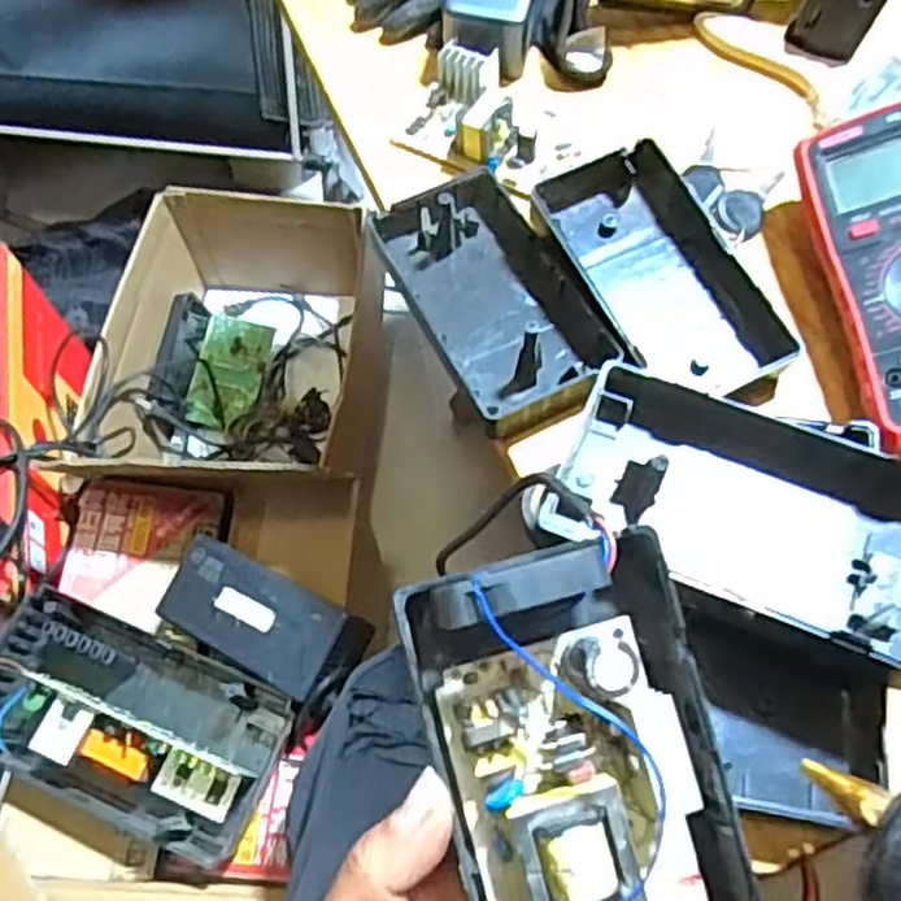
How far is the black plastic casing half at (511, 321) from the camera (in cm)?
48.1
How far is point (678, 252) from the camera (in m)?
0.458
